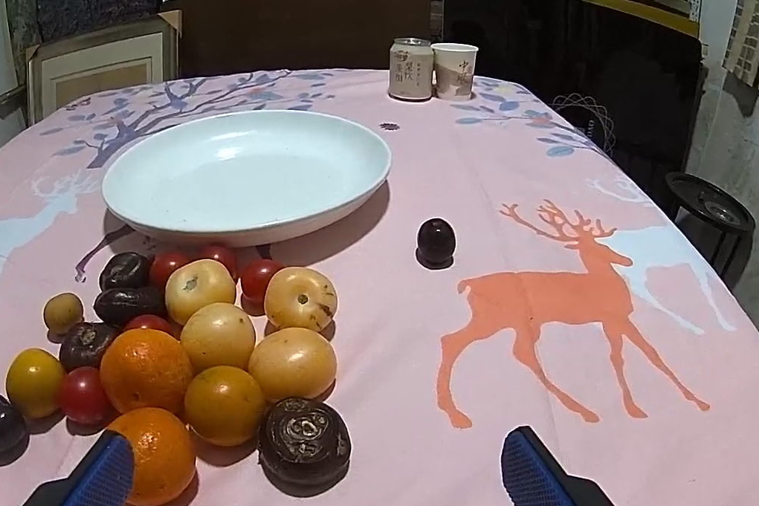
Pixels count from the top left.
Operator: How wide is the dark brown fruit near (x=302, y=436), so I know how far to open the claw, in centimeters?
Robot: 4.1
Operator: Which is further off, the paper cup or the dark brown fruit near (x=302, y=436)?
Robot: paper cup
